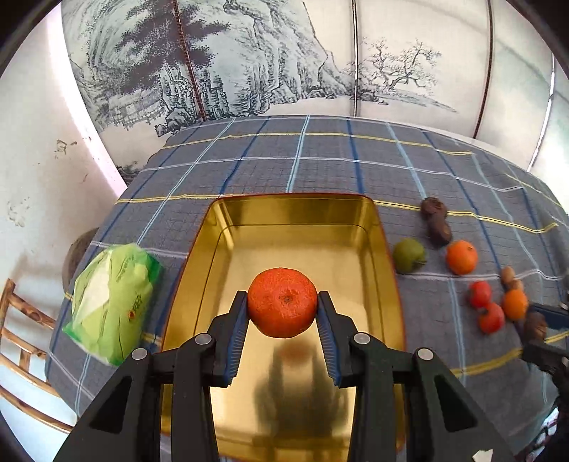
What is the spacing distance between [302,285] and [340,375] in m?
0.052

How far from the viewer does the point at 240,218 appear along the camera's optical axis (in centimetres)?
25.3

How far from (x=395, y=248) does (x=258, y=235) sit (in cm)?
15.5

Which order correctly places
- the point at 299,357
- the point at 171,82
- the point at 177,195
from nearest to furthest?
1. the point at 299,357
2. the point at 177,195
3. the point at 171,82

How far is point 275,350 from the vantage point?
17.5cm

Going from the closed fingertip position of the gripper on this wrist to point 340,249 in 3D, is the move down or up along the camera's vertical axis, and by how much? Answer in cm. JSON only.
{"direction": "up", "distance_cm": 2.6}

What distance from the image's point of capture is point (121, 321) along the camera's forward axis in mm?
153

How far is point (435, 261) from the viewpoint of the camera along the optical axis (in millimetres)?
211

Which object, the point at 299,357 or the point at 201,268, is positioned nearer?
the point at 299,357

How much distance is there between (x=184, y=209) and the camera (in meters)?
0.308

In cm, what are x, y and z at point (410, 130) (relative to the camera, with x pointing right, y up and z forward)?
(32.5, 28.4, 43.8)

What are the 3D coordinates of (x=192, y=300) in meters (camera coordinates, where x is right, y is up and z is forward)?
(-0.085, -0.056, 0.189)

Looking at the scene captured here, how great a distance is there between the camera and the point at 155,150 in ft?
2.249

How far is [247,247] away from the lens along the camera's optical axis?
0.815 ft

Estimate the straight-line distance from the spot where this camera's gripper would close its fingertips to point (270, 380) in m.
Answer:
0.087

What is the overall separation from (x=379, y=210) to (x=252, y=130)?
361 mm

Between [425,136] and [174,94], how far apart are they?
29.35 inches

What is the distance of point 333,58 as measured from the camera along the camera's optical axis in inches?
18.06

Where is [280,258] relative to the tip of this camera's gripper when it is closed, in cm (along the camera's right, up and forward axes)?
(-0.3, 1.7, 10.6)

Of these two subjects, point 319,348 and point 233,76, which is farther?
point 233,76

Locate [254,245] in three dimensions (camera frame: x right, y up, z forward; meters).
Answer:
(-0.033, -0.004, 0.249)

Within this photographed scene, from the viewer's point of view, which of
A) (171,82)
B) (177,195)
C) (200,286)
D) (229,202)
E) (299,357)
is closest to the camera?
(299,357)

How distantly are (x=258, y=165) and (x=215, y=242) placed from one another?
0.599 feet

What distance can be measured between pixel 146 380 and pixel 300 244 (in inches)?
8.22

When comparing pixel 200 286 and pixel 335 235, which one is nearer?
pixel 200 286

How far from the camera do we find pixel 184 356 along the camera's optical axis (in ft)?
0.213

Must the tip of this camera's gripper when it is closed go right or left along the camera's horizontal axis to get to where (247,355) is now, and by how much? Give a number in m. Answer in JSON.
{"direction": "left", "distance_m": 0.031}
